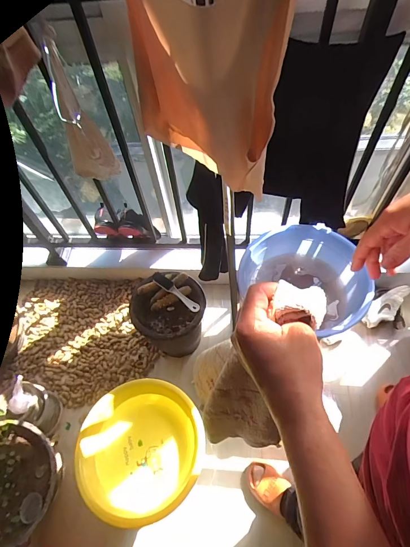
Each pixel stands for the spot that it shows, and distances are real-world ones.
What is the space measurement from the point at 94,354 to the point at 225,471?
2.234 ft

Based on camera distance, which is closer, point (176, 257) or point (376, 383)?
point (376, 383)

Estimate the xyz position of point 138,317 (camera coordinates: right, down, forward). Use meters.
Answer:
(-0.228, 0.153, 1.092)

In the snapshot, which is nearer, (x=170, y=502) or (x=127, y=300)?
(x=170, y=502)

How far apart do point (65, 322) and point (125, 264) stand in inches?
14.56

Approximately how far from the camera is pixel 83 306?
1.46 m

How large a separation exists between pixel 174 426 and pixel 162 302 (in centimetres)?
39.3

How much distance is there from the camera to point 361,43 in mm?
633

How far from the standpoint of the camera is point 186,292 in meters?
1.10

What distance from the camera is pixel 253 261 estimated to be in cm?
112.8

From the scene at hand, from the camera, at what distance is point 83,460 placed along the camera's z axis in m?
0.86

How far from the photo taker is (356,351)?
4.184ft

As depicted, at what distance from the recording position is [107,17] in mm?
709

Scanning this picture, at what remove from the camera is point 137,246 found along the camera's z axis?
1.37 meters

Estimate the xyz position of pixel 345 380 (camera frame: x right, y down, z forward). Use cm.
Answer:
(54.1, 41.1, 121.8)

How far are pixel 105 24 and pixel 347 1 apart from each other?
1.697 ft

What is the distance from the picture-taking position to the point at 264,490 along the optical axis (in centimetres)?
101.4

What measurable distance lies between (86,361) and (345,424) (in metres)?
1.03

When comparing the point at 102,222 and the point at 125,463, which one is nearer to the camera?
the point at 125,463

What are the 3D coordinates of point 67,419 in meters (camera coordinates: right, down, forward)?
(-0.526, 0.556, 1.214)

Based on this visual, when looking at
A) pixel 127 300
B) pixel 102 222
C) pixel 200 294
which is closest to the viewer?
pixel 200 294

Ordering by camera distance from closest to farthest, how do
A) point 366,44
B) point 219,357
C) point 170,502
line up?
point 219,357 → point 366,44 → point 170,502

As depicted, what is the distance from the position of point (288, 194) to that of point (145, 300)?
0.59 metres
